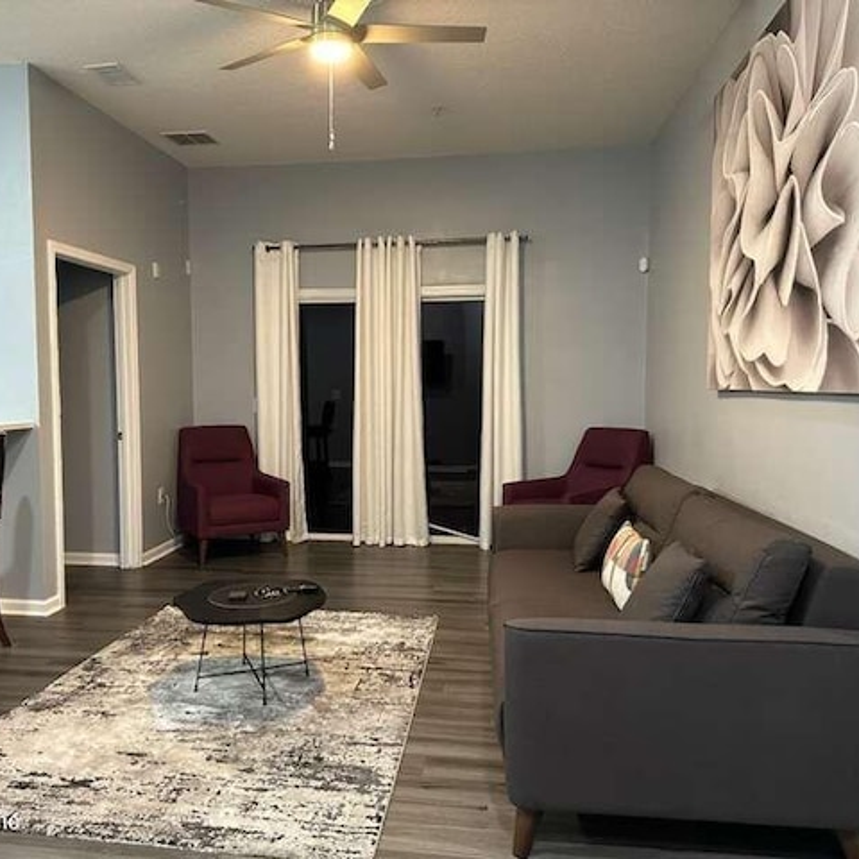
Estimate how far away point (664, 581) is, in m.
2.28
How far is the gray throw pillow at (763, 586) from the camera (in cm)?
205.7
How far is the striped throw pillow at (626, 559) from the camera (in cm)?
307.4
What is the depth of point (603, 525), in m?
3.61
